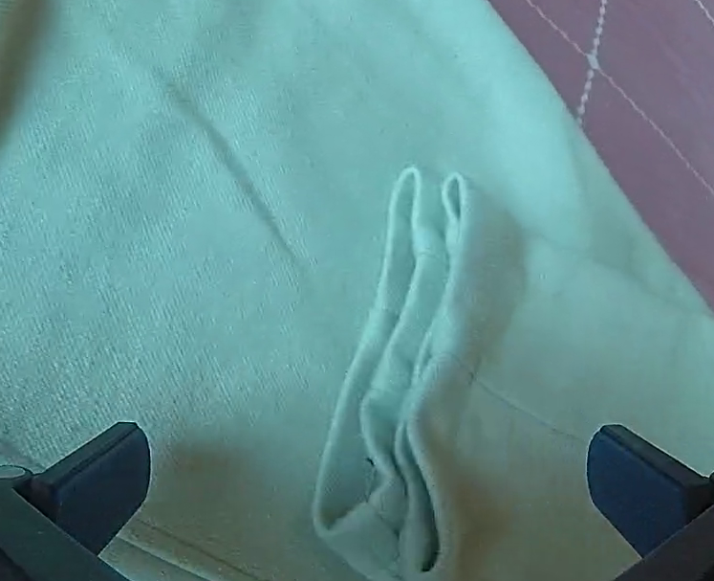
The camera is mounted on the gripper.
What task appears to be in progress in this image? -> Handling or folding cloth
Ranking the point at x=420, y=366 and point x=627, y=18 by distance from the camera, which comes out farther? -> point x=627, y=18
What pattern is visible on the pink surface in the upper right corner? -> Crossing white lines
Say the depth of point x=161, y=106. Don't use digits. -> eighteen centimetres
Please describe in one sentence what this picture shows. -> A pale green fabric item with a raised, folded section lies on a pink surface with white stitched lines, between the two dark jaws of a gripper.
Judging by depth only, is point x=559, y=264 nearer to the viewer than point x=36, y=559? -> no
